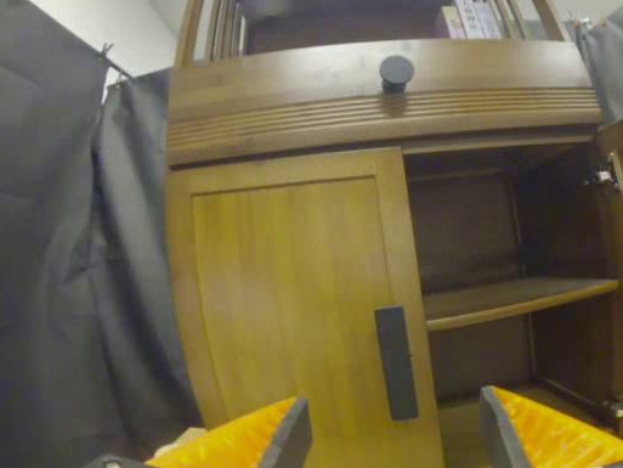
[request] Find the distance between the shoe cabinet at pixel (383, 110) and the spot at (436, 460).
[reply] It's about 0.575 m.
[request] In this picture, how far from the camera is the spot at (97, 419)?
[reply] 1.044 m or so.
[request] Give me the depth of the spot at (98, 174).
[reply] 1.433 m.
[request] camera to the spot at (428, 407) distance pls
[reply] The depth is 0.469 m.
[request] Please give distance of the spot at (98, 174) from the spot at (191, 137).
[reply] About 1.150 m, straight-line.
[request] Let me know the depth of the shoe cabinet at pixel (383, 110).
[reply] It's roughly 0.494 m from the lens.
[request] I'd like the distance from the camera to the spot at (191, 137).
[reply] About 0.536 m from the camera.
